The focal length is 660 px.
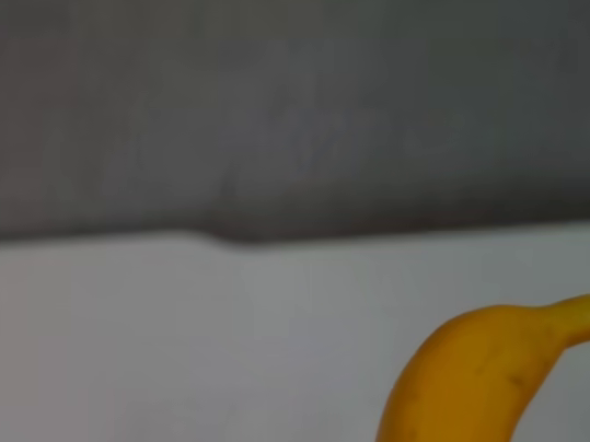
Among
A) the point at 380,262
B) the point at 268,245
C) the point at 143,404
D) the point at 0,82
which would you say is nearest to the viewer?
the point at 143,404

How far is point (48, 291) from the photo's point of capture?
1.463 feet

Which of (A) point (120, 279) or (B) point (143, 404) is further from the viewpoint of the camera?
(A) point (120, 279)

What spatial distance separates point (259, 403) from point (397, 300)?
0.429 ft

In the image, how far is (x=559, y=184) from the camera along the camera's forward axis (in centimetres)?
56.6

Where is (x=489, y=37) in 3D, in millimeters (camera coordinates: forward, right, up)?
(474, 135, 128)

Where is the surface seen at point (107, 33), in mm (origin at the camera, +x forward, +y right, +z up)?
(423, -118, 118)

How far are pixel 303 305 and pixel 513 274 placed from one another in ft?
0.524

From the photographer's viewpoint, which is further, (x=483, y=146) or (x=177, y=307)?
(x=483, y=146)

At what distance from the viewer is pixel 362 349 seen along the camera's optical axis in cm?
41.9

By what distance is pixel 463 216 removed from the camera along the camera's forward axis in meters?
0.566

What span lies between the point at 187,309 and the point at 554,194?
1.076 feet

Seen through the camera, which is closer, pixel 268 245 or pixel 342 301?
pixel 342 301

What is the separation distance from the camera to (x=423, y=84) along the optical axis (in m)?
0.486

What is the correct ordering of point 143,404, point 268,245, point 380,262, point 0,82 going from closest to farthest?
point 143,404 < point 0,82 < point 380,262 < point 268,245

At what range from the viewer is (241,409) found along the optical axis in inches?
14.75

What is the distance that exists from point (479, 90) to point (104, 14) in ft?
0.880

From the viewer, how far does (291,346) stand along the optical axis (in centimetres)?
41.7

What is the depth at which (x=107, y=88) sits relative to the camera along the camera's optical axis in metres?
0.444

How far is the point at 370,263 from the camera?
0.489m

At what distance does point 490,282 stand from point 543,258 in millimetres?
56

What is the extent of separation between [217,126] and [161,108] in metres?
0.041

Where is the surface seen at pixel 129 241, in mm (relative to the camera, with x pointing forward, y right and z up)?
(495, -123, -15)
